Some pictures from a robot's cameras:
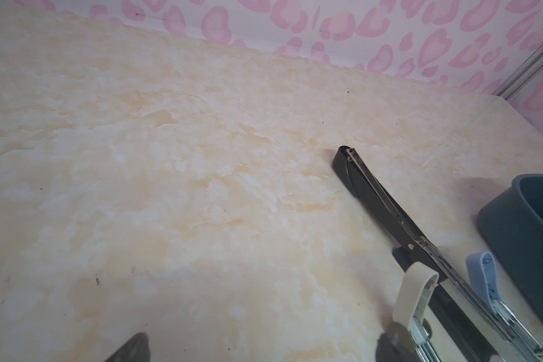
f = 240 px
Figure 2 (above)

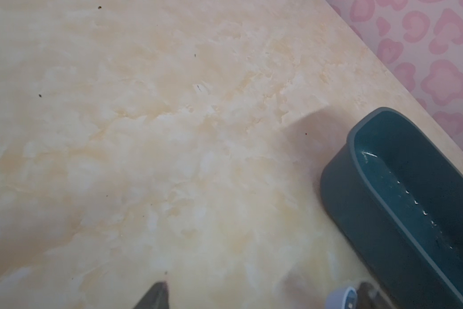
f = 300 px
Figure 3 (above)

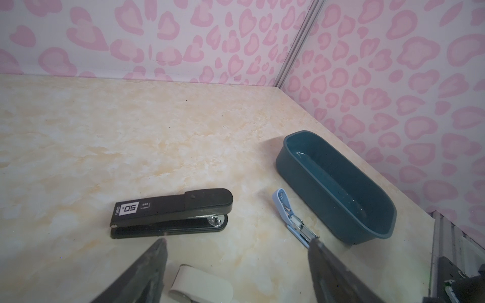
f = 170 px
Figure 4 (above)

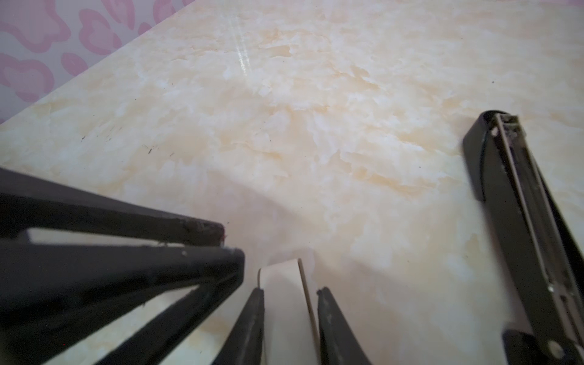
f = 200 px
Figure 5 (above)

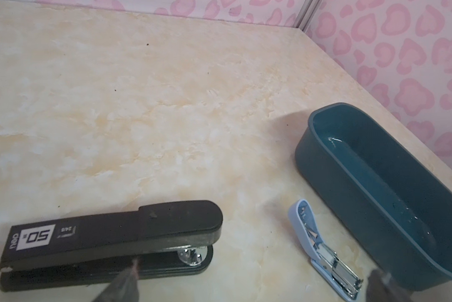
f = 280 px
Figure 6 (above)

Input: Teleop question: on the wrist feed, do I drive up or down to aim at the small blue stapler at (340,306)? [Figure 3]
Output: Down
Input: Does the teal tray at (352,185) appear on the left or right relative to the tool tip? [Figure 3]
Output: Right
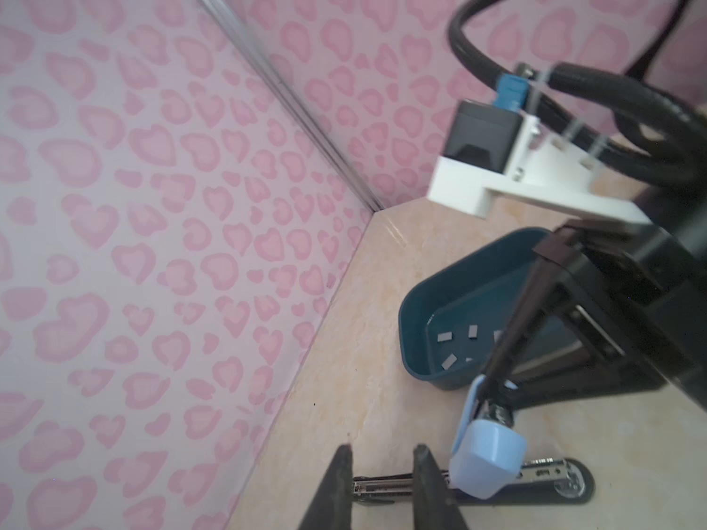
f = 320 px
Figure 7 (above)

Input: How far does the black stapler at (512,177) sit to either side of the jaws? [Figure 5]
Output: Right by 14.0 cm
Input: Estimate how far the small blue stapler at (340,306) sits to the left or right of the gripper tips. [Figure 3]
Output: Right by 5.6 cm
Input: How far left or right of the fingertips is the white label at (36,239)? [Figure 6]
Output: Left by 14.0 cm
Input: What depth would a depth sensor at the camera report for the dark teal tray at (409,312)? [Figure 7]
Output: 51.0 cm
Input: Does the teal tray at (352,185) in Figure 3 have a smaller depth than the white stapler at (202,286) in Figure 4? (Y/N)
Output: N
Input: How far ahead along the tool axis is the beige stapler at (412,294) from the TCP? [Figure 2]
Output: 8.7 cm
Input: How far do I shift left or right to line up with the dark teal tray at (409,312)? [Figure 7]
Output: Right by 5.3 cm
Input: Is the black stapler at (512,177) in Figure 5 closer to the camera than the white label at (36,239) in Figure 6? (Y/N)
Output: Y
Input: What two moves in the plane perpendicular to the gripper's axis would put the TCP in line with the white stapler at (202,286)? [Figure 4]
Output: Left by 3.4 cm, down by 11.0 cm
